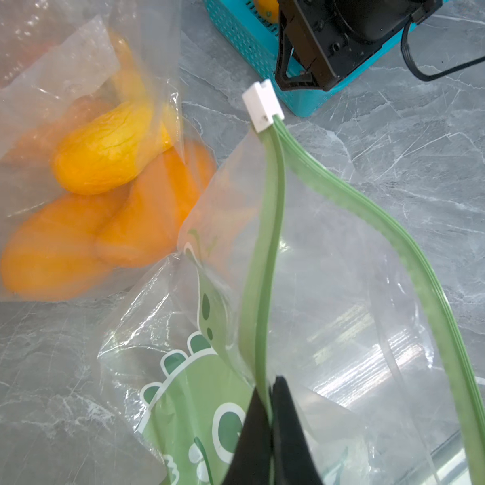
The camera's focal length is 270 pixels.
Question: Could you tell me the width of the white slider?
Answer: 13 millimetres

